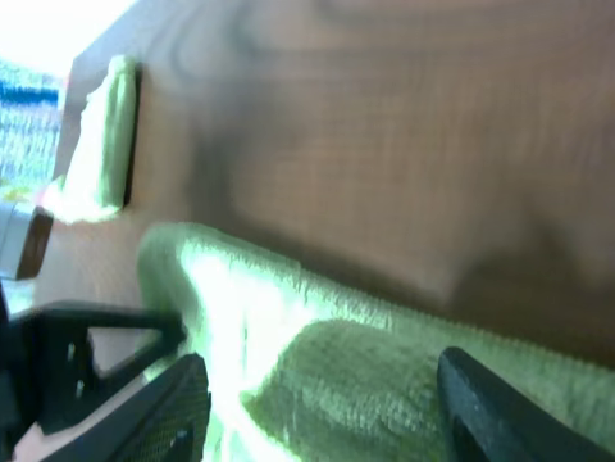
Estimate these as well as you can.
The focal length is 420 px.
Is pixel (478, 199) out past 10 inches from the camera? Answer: No.
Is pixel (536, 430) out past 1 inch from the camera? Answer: Yes.
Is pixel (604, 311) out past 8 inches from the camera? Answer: No.
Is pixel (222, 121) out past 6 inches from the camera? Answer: Yes.
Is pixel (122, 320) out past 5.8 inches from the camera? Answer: Yes.
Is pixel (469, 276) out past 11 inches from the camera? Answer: No.
